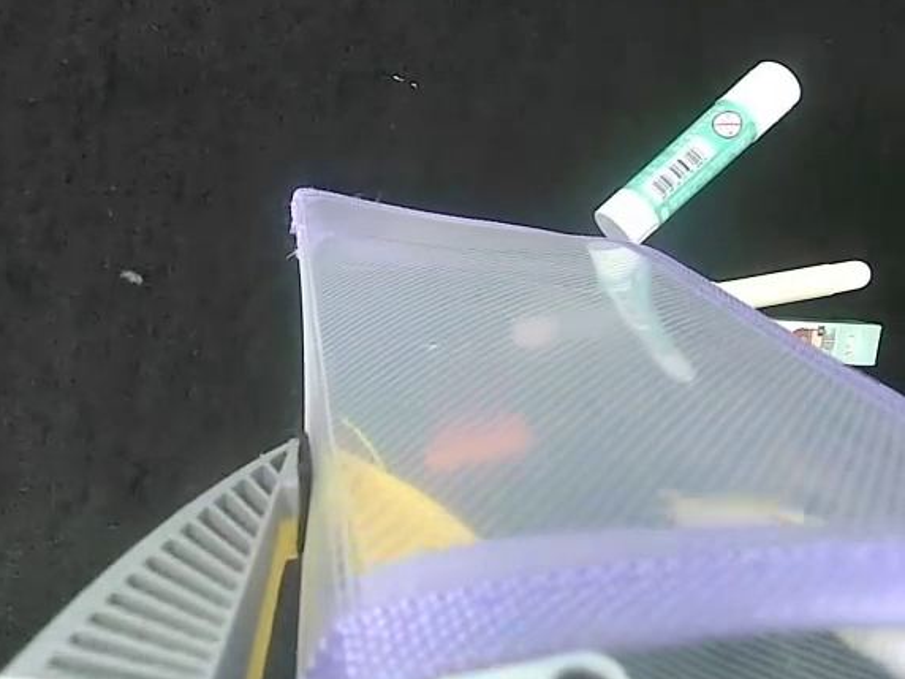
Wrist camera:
If a scanner read this picture from top to bottom, which of the green-and-white glue stick @ (700, 155) or the cream stick @ (795, 282) would get scanned first? -> the green-and-white glue stick
Which edge of the photo, left or right, is the green-and-white glue stick @ (700, 155) farther from? -> left
Which way does the cream stick @ (795, 282) travel if it's shoved outward, away from the photo's middle, left or right? -> right
